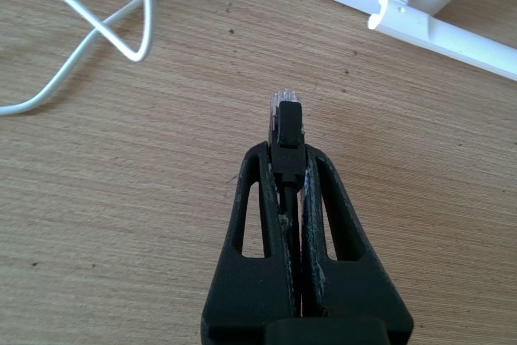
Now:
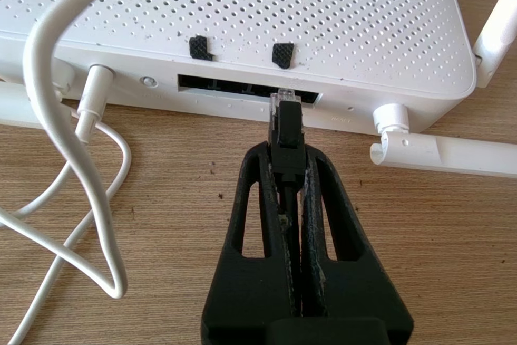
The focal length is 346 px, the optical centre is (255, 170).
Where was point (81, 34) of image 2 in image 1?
out of view
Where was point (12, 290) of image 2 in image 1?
[45, 61]
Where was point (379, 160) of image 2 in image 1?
[374, 24]
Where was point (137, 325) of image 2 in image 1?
[145, 110]
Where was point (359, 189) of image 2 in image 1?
[352, 58]
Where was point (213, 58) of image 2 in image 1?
out of view
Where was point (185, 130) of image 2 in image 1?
out of view
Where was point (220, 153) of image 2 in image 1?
out of view
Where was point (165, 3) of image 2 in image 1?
out of view
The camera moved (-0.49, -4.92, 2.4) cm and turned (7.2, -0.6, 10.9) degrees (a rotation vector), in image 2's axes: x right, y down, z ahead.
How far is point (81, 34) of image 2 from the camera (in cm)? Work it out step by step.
Match in image 1: out of view, so can't triangulate
Depth ≈ 11.3 cm
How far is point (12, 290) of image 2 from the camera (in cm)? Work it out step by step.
Match in image 1: (45, 61)
Lens distortion: small
With the camera's turn undone = (45, 61) rotated by (-7.2, 0.6, -10.9) degrees = (43, 147)
Disparity in y = 147 - 290 = -143 px
Pixels from centre = 147 - 170 = -23 px
Depth = (focal length · move down - pixels from centre · move ahead) / disparity = (346 · (-4.92) - (-23) · 2.4) / (-143) = (-1702.32 - (-55.2)) / (-143) = -1647.12 / (-143) = 11.5 cm
